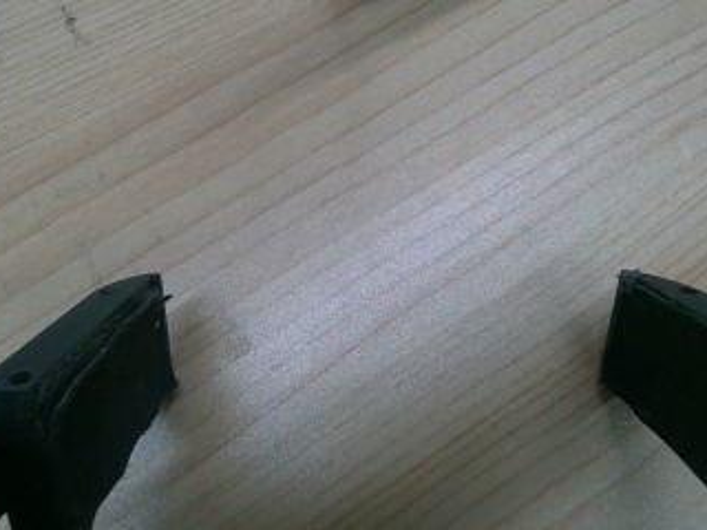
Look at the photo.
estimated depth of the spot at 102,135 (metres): 0.12
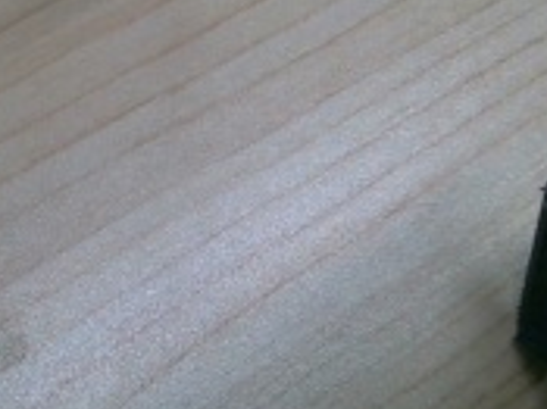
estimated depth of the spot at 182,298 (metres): 0.10
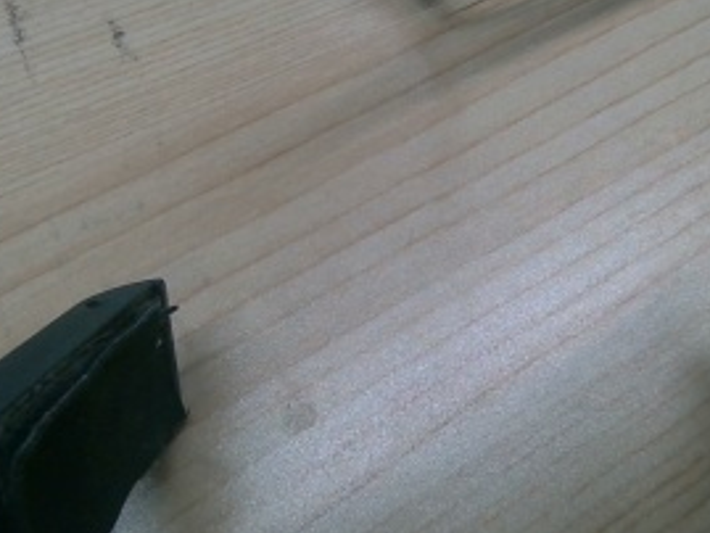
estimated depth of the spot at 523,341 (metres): 0.10
